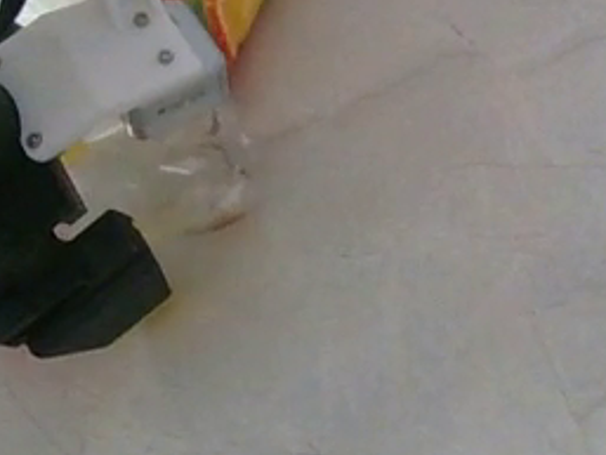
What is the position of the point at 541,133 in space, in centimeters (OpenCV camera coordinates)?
(9.4, -3.7, 36.0)

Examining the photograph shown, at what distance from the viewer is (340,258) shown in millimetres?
376

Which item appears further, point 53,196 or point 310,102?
point 310,102

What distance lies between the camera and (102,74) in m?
0.319

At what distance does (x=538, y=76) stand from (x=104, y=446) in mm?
232

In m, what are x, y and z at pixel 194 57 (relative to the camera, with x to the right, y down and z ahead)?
(-0.038, -0.059, 0.320)

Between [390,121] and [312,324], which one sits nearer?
[312,324]

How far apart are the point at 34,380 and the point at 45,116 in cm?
15.0

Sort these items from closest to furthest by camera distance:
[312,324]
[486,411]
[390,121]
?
[486,411]
[312,324]
[390,121]

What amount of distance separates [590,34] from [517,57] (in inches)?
1.23

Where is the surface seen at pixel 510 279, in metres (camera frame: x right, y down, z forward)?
(0.075, 0.019, 0.337)

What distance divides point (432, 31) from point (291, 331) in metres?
0.150

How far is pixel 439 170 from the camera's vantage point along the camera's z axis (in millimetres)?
375

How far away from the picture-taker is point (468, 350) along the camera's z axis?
0.332m

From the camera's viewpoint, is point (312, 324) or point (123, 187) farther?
point (123, 187)

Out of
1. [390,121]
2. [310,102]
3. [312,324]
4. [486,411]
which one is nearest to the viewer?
[486,411]

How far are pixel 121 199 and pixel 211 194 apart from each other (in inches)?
1.90

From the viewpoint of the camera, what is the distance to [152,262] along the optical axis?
35.6 cm

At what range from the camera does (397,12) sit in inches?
16.93

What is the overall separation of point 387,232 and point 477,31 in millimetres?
102

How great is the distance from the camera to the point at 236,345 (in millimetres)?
379

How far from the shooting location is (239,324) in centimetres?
38.4

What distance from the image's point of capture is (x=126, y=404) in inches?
15.40
